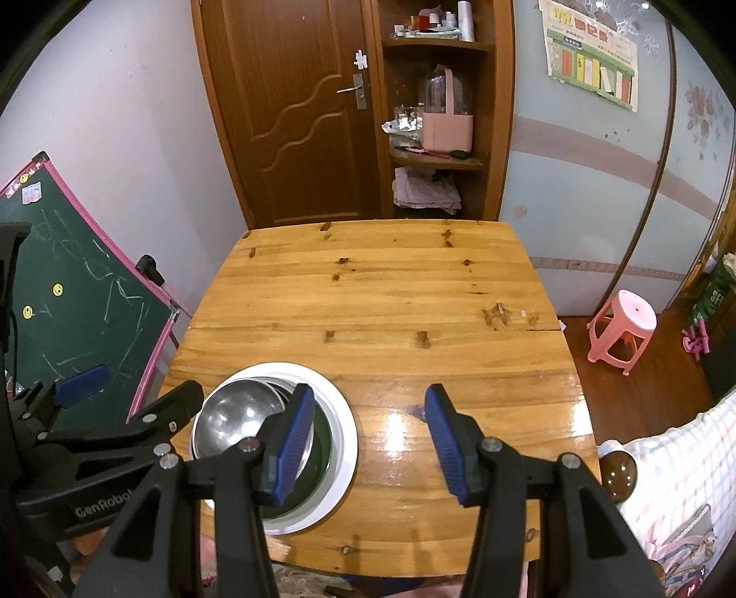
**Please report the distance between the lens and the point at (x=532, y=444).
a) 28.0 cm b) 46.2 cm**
a)

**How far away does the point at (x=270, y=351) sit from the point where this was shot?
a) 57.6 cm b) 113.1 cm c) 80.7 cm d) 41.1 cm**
d)

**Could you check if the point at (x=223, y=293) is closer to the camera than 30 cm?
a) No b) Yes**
a)

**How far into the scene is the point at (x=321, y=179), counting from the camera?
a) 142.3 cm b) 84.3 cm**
a)

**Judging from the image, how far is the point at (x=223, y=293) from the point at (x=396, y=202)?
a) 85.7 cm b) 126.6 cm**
a)

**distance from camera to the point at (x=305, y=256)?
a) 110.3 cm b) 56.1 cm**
b)

